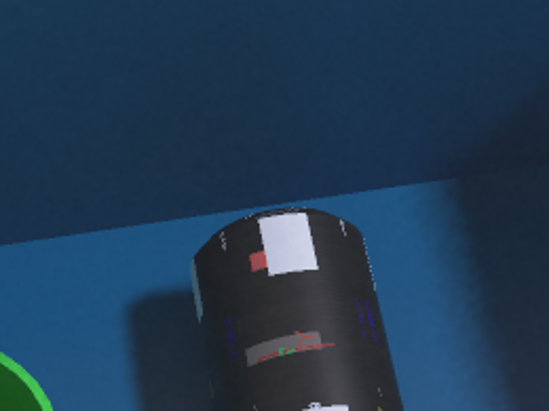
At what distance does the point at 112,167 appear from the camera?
635 millimetres

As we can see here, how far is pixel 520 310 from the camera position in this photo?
2.170 ft

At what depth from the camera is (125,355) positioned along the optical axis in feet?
2.133

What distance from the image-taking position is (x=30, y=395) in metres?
0.533
